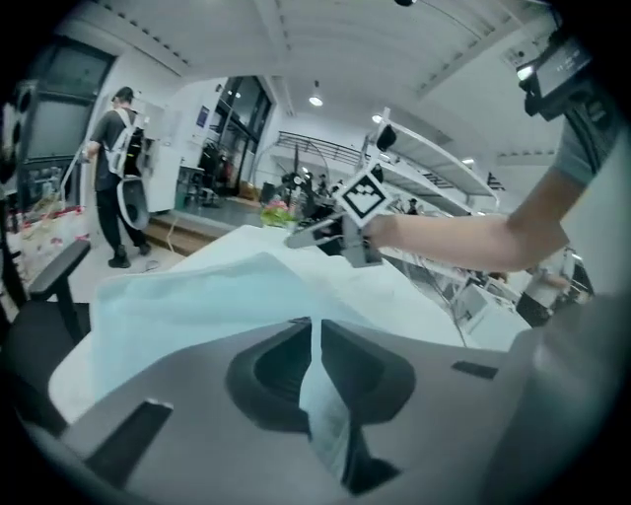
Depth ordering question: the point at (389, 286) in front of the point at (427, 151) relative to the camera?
Yes.

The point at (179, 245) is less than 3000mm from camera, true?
Yes.

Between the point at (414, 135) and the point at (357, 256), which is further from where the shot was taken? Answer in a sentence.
As for the point at (357, 256) and the point at (414, 135), the farther away is the point at (414, 135).

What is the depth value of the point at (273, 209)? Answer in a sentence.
The point at (273, 209) lies at roughly 453mm from the camera.

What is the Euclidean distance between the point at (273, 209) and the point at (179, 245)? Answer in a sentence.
The direct distance between the point at (273, 209) and the point at (179, 245) works out to 1753mm.

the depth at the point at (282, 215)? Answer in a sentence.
As far as I can tell, the point at (282, 215) is 463mm from the camera.

